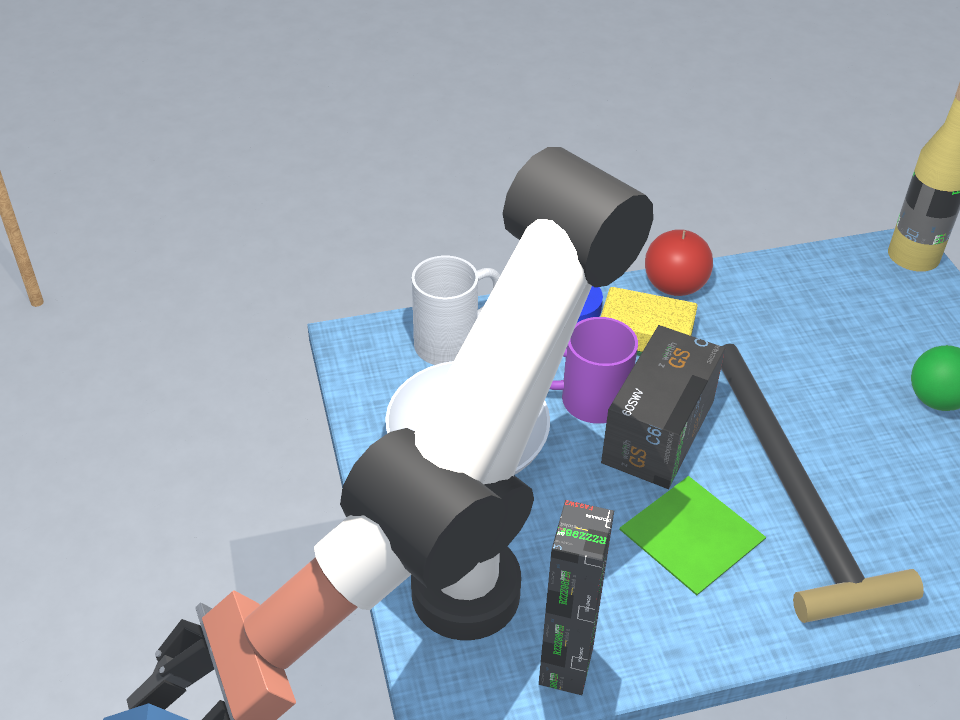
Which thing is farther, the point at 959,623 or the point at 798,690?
the point at 798,690

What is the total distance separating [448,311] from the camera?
1193 millimetres

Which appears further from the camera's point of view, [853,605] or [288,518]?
[288,518]

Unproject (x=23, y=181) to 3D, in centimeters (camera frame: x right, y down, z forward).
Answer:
(-115.0, -45.0, 297.9)

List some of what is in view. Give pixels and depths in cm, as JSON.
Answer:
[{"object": "tile", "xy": [692, 534], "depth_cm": 109.4}, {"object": "mug", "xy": [445, 314], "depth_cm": 119.6}]

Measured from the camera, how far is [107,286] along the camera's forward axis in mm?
2703

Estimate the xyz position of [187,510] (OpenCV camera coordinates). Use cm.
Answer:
(-55.8, 28.7, 225.4)

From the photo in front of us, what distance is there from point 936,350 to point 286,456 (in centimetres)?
145.2

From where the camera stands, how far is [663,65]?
3.414 m

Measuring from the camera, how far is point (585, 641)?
92.2 centimetres

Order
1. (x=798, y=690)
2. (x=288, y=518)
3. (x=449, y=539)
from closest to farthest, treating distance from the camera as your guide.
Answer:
(x=449, y=539)
(x=798, y=690)
(x=288, y=518)

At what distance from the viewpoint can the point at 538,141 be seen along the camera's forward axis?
313.5 cm

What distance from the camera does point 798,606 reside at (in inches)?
40.60

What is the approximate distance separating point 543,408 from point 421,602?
0.247 metres

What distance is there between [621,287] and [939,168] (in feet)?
1.192

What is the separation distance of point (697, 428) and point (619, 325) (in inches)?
5.05

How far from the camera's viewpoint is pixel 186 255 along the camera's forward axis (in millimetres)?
2785

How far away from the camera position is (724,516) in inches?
43.69
